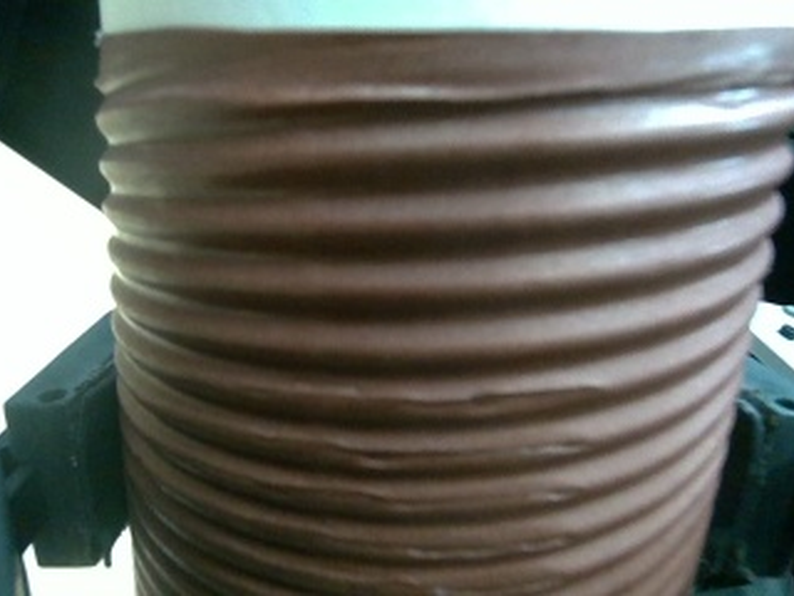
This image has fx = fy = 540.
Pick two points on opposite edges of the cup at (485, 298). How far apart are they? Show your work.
Real span ≈ 6.7 cm
Edge pixels: (115, 298), (755, 298)
Span in the image = 755 − 115 = 640 px
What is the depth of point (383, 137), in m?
0.043
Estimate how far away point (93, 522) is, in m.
0.072
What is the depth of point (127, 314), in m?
0.059
